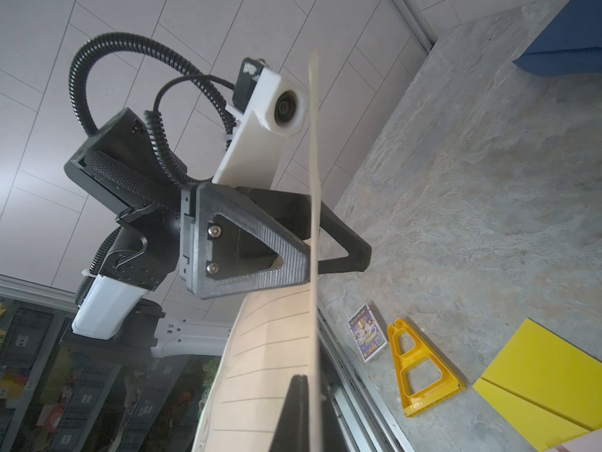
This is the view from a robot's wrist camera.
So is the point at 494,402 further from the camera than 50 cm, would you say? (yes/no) No.
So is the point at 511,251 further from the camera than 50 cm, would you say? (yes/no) No.
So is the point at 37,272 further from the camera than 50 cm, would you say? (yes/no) Yes.
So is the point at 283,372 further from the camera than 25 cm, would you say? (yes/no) No.
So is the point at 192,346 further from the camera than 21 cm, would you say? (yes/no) Yes.
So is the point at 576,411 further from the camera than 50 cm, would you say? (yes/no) No.
